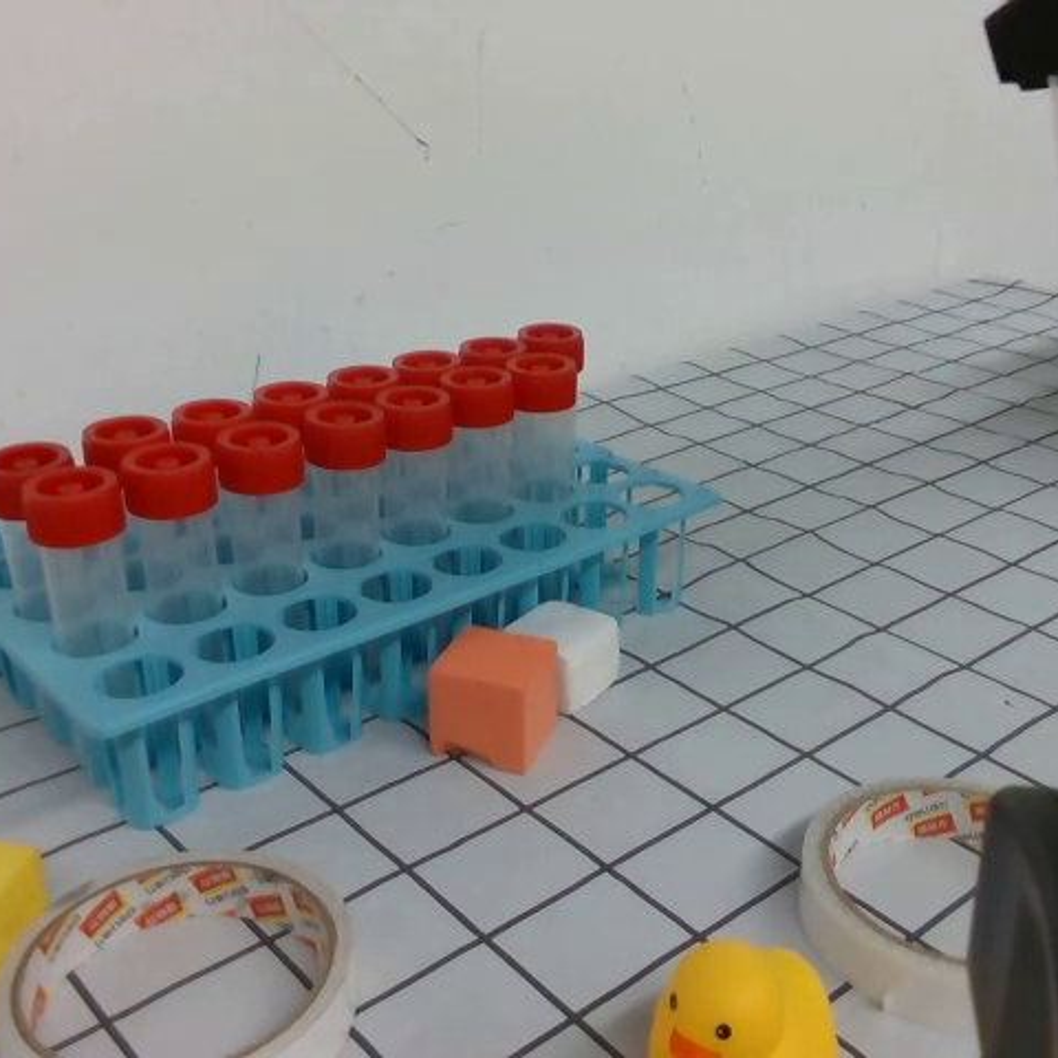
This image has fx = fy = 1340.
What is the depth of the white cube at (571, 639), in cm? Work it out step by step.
True size ≈ 4.0 cm
Edges: (547, 602), (604, 689)
Apparent size = sqrt((604 - 547)^2 + (689 - 602)^2) = 104 px
Depth = focal length * true size / apparent size = 1340 * 4.0 / 104 = 51.5 cm
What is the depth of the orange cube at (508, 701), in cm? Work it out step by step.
True size ≈ 4.9 cm
Edges: (429, 687), (557, 711)
Apparent size = sqrt((557 - 429)^2 + (711 - 687)^2) = 130 px
Depth = focal length * true size / apparent size = 1340 * 4.9 / 130 = 50.5 cm
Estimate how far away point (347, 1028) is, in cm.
36.0
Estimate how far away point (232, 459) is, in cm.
46.1
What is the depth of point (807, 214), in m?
0.975
